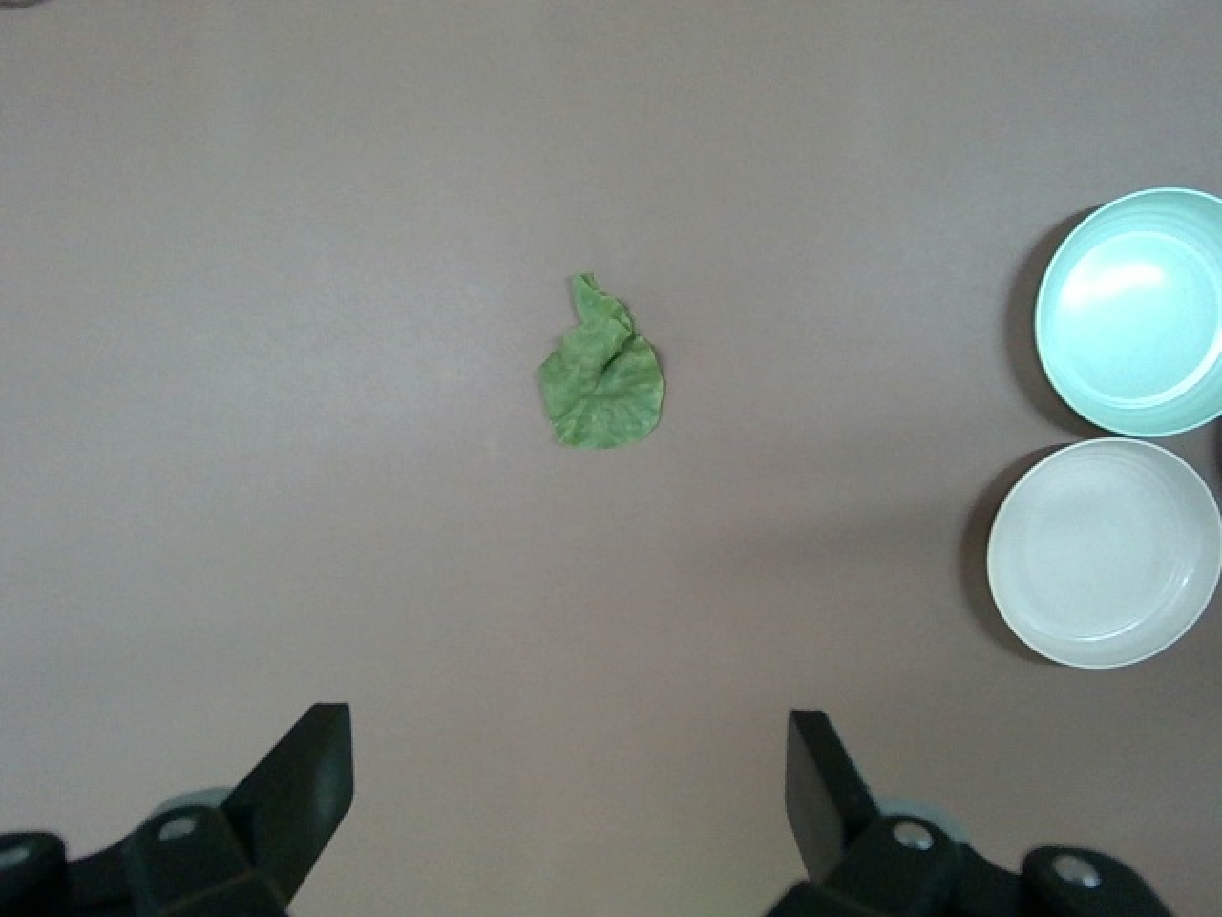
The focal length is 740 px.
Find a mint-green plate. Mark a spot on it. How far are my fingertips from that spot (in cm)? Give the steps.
Where the fingertips would meet: at (570, 746), depth ~ 16.4 cm
Mint-green plate: at (1131, 291), depth ~ 60.9 cm
Ahead = object depth - fingertip depth = 60.9 - 16.4 = 44.5 cm
Right of the fingertips ~ 43.7 cm
Down from the fingertips ~ -20.8 cm
Distance = sqrt(ahead**2 + right**2 + down**2) = sqrt(44.5**2 + 43.7**2 + (-20.8)**2) = 65.7 cm
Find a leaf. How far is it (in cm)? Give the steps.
Pixel: (600, 381)
Edges: (578, 278), (615, 446)
Apparent size = sqrt((615 - 578)**2 + (446 - 278)**2) = 172 px
True size ~ 14.2 cm
Distance from the camera = focal length * true size / apparent size = 740 * 14.2 / 172 = 61.1 cm
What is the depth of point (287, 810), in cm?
12.3
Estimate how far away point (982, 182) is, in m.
0.60
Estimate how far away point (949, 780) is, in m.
0.66
